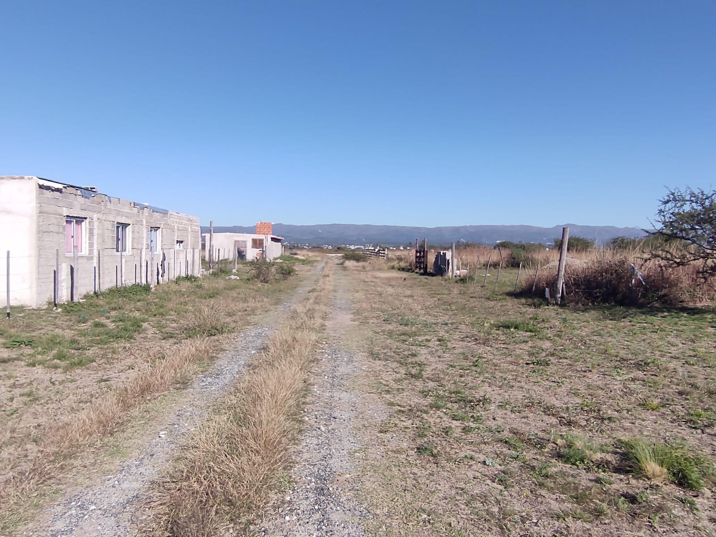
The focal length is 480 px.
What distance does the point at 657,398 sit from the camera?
19.4 ft

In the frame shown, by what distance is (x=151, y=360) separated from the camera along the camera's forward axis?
7961 mm

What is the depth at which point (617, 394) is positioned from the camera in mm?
6148

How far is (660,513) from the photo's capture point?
345cm

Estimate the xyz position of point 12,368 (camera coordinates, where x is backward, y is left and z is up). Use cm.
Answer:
(-719, 517, -150)

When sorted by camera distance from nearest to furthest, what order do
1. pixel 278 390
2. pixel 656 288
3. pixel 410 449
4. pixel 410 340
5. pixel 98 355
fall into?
pixel 410 449
pixel 278 390
pixel 98 355
pixel 410 340
pixel 656 288

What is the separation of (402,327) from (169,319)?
588cm

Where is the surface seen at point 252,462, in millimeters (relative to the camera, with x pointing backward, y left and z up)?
(-4059, 890, -1642)

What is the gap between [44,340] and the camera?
8.95m

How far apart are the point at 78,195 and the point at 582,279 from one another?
1531 centimetres

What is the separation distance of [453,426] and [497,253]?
33412 millimetres

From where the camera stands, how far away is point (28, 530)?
10.8 feet

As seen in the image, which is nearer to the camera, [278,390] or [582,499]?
[582,499]

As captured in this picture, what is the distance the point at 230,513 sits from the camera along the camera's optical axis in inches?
137

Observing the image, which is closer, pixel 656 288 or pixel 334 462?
pixel 334 462

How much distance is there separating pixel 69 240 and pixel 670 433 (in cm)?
1461

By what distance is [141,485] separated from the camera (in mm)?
3912

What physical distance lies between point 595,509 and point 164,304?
43.0 feet

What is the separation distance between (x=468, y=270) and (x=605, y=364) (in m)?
19.7

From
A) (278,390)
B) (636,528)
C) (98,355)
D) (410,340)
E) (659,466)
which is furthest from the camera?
(410,340)

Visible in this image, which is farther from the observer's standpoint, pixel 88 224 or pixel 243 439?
pixel 88 224

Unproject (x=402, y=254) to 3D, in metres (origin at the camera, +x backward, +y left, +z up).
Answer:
(-49.22, -4.60, 1.44)

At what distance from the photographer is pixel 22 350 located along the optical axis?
825 cm
